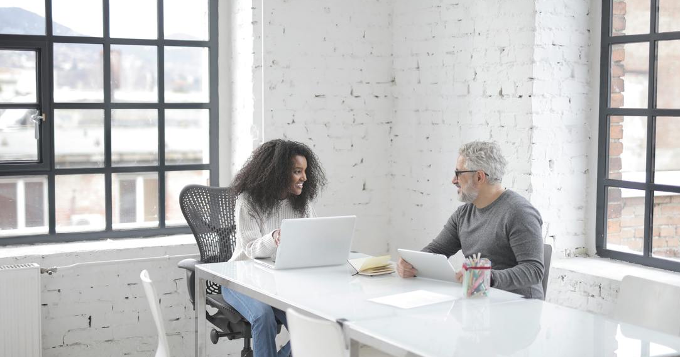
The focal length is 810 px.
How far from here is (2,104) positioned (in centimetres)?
425

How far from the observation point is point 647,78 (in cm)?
386

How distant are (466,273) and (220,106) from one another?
7.92ft

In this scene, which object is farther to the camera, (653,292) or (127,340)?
(127,340)

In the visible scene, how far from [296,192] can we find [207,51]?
141 cm

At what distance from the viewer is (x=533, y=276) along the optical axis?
10.4ft

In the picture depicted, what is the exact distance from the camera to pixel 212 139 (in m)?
4.81

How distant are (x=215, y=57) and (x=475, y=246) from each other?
7.04ft

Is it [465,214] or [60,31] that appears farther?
[60,31]

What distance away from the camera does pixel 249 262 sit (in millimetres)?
3542

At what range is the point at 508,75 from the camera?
4.13 meters

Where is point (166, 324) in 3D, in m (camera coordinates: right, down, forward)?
(-0.96, 0.81, 4.48)

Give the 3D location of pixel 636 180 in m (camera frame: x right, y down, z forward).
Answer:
(1.43, 0.01, 3.92)

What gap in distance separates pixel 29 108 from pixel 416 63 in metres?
2.18

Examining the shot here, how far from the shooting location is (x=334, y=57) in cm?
475

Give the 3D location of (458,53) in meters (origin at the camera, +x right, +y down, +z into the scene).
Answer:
(0.65, -0.69, 4.44)

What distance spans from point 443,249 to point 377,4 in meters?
1.84

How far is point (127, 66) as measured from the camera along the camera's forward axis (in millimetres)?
4563

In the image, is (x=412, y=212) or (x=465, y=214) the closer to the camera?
(x=465, y=214)

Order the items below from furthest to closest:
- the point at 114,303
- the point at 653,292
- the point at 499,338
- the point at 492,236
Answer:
the point at 114,303, the point at 492,236, the point at 653,292, the point at 499,338

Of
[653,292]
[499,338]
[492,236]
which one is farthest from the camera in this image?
[492,236]

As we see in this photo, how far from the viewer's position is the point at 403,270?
322 cm

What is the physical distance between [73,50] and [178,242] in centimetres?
120
